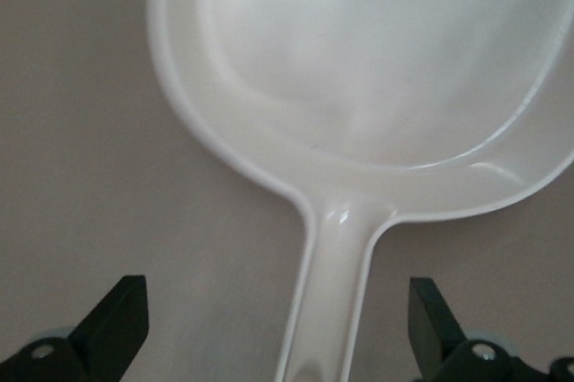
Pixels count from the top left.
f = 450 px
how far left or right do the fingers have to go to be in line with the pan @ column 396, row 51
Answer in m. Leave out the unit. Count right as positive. +0.060
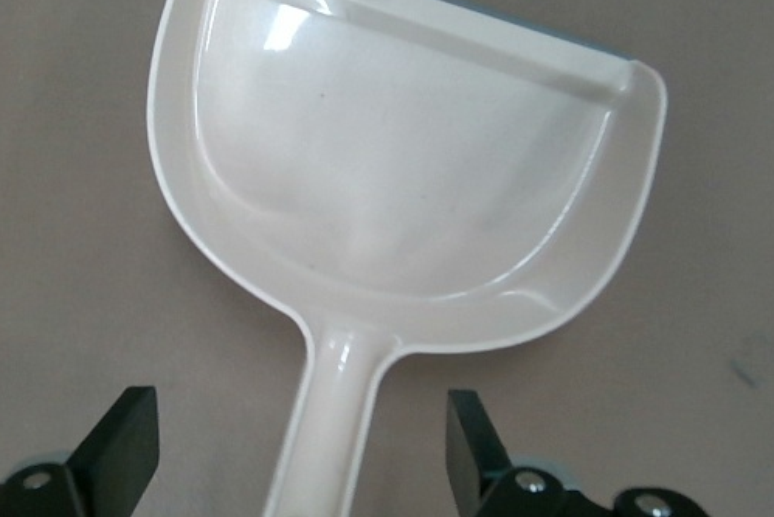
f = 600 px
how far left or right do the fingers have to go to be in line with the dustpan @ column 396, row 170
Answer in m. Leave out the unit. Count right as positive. +0.039
